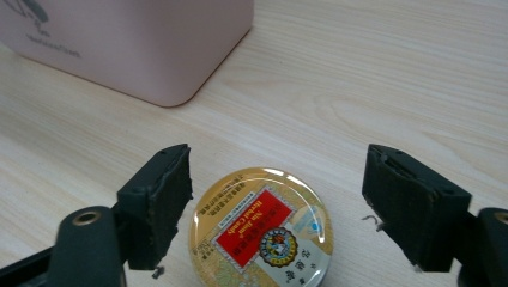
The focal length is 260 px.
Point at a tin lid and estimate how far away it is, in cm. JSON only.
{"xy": [261, 234], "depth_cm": 12.4}
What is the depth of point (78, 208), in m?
0.158
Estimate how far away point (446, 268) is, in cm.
7.0
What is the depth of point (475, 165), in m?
0.171
